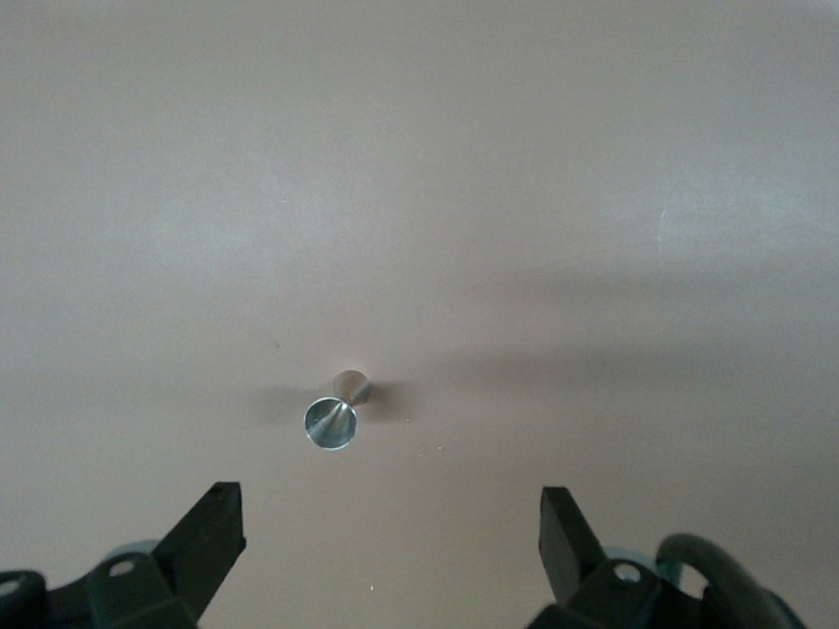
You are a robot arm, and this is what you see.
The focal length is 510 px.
If the gripper were to line up with the jigger at 334,413, would it shift left or right? Tell me briefly.
Answer:
The jigger at 334,413 lies to the gripper's left.
How far must you still advance to be level with the jigger at 334,413? Answer in a sentence.
Answer:
The jigger at 334,413 lies ahead of the gripper tips, along the gripper axis, by 318 millimetres.
